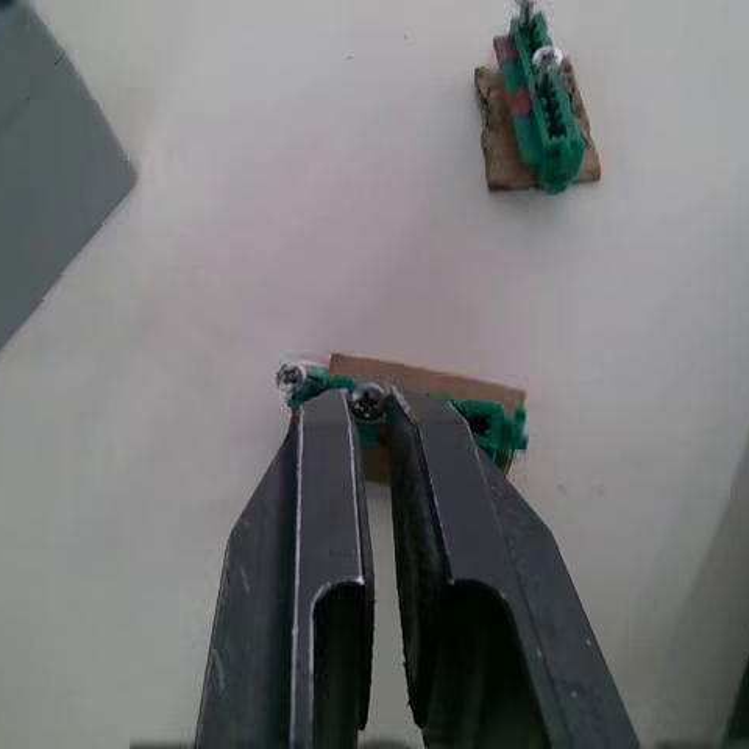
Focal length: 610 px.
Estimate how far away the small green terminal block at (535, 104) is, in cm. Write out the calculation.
Physical size: about 1.5 cm
Opposite edges: (510, 113), (568, 94)
Apparent size = sqrt((568 - 510)^2 + (113 - 94)^2) = 61 px
Depth = focal length * physical size / apparent size = 610 * 1.5 / 61 = 15.0 cm
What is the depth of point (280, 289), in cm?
16.3
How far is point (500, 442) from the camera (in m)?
0.12
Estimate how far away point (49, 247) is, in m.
0.16
